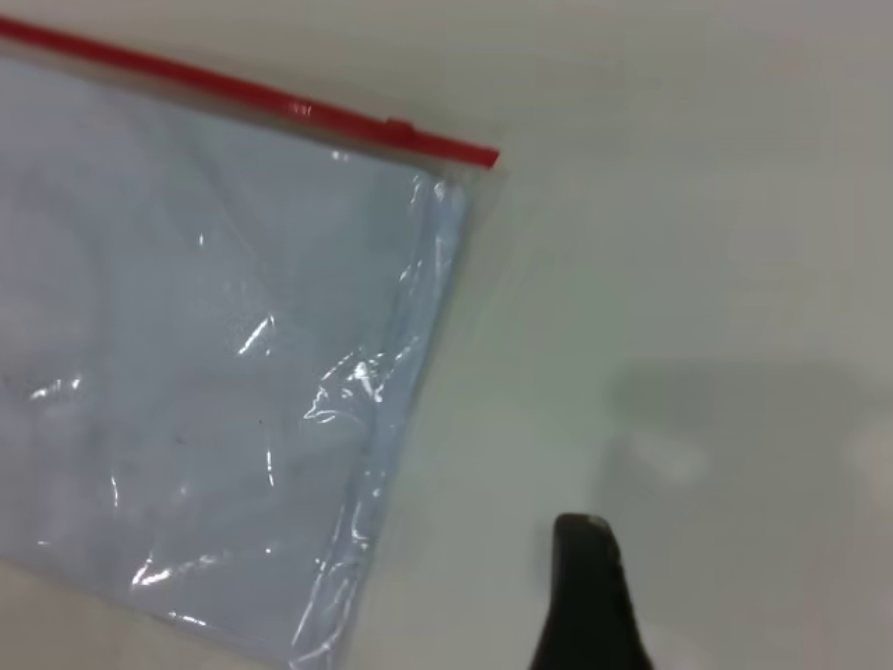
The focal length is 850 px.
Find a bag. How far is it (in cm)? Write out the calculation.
Pixel: (209, 351)
Opposite edges: (101, 595), (250, 83)
Size in the image = √((250 − 101)² + (595 − 83)²) = 533 px
True size ≈ 23.4 cm
Depth = focal length × true size / size in the image = 850 × 23.4 / 533 = 37.3 cm
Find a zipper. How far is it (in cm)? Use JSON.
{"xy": [237, 91], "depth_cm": 38.5}
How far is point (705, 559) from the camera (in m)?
0.332
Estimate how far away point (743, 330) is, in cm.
34.0
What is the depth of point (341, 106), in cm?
37.6
